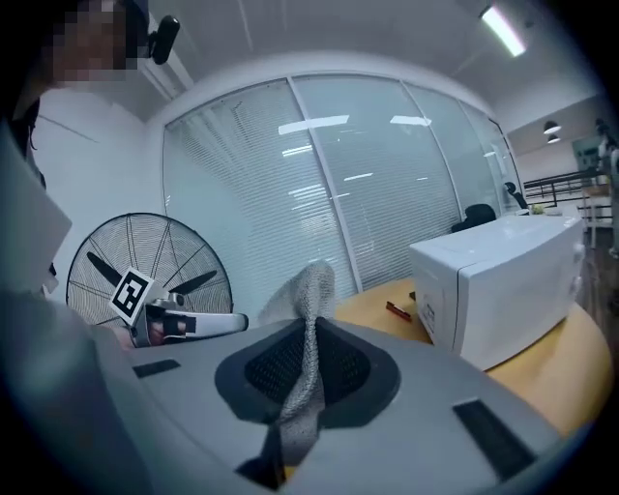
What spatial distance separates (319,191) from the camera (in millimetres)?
805

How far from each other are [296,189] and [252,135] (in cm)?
47.5

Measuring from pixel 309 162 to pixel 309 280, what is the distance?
0.857m

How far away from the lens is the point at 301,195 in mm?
799

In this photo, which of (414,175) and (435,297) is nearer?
(435,297)

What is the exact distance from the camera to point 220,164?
758mm

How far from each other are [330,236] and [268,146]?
66.9 cm

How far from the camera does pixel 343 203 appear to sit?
2.663 ft

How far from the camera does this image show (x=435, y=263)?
0.764 feet

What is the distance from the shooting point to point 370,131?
31.37 inches

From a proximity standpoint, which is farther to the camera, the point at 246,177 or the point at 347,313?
the point at 246,177

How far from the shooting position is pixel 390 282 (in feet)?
2.423

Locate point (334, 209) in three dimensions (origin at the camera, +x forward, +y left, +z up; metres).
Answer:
(0.813, -0.139, 0.215)

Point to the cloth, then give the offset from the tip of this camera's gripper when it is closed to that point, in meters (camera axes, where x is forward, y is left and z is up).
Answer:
(311, 289), offset (0.006, -0.009, 0.019)

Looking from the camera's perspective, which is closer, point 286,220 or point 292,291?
point 292,291

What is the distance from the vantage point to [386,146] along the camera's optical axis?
0.806 m

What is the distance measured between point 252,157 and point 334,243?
2.342 ft

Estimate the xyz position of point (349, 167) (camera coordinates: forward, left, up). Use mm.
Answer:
(803, -241, 479)
